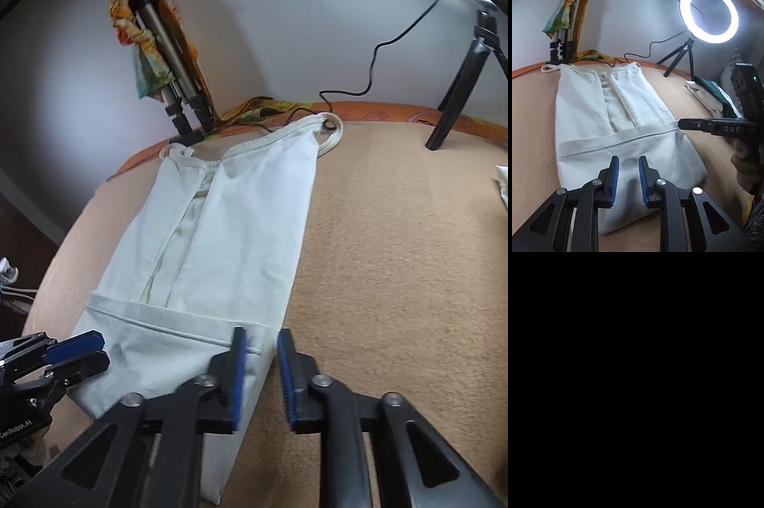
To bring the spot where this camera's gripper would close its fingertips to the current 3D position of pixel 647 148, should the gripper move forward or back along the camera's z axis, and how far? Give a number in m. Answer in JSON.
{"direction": "forward", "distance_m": 0.032}

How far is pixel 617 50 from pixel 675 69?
31.9 centimetres

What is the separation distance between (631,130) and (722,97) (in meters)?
0.294

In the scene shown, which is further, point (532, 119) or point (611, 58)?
point (611, 58)

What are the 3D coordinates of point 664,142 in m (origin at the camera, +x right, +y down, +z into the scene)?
(0.040, 0.024, 0.177)

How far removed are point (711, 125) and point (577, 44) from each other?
0.387 meters

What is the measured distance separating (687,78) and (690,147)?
16.53 inches

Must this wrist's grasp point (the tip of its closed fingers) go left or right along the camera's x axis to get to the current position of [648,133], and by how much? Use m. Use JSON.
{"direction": "right", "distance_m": 0.025}

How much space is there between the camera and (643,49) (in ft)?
1.366

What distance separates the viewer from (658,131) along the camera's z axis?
0.181 metres

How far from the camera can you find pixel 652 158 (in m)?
0.156

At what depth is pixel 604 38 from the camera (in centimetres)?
32.4

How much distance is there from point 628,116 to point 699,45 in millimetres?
609

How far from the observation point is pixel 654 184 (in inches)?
3.14

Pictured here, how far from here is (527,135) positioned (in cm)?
11.8

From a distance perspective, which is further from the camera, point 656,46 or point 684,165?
point 656,46

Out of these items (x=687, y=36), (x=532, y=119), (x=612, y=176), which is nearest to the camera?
(x=612, y=176)

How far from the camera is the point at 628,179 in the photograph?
0.128 m

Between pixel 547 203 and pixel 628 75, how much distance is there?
0.918 feet

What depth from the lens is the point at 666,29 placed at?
363 millimetres

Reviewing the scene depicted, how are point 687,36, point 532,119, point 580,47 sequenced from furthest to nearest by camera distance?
point 687,36 > point 580,47 > point 532,119

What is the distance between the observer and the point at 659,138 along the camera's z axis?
17.6cm

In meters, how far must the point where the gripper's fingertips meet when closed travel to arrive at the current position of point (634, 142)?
0.033

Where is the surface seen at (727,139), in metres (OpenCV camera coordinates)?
(0.255, 0.036, 0.268)

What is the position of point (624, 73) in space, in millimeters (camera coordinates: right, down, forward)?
(-30, -125, 266)

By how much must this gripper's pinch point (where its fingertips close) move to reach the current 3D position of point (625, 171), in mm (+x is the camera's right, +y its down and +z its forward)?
(-4, 15, 3)

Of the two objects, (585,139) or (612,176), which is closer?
(612,176)
